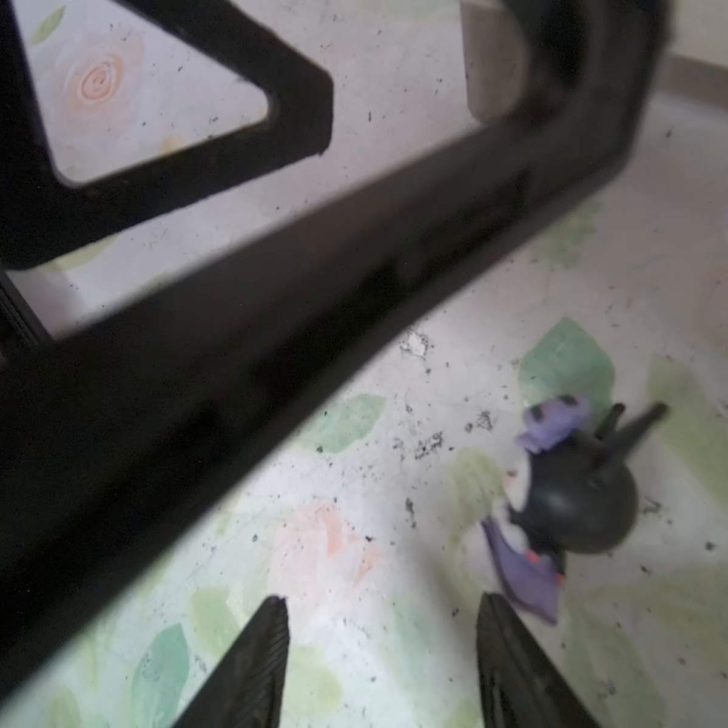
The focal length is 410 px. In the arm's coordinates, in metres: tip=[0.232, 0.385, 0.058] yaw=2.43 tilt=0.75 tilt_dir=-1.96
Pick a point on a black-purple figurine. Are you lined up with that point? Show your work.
Black-purple figurine: at (565, 506)
Spot straight below the gripper: (417, 578)
Gap right in the image ~ 0.044 m
Gap up in the image ~ 0.024 m
Image right, in the arm's axes = (cos(yaw), sin(yaw)) = (cos(2.43), sin(2.43)) = (-0.757, 0.653)
Image up, in the arm's axes = (-sin(yaw), cos(yaw)) = (-0.653, -0.757)
Move = gap right * image right + gap up * image up = 0.044 * (-0.757, 0.653) + 0.024 * (-0.653, -0.757) = (-0.049, 0.011) m
Target = tip + move = (0.232, 0.385) + (-0.049, 0.011) = (0.183, 0.396) m
Length of the move = sqrt((-0.049)**2 + 0.011**2) = 0.050 m
Lined up (within 0.02 m)? 0.050 >= 0.02, so no
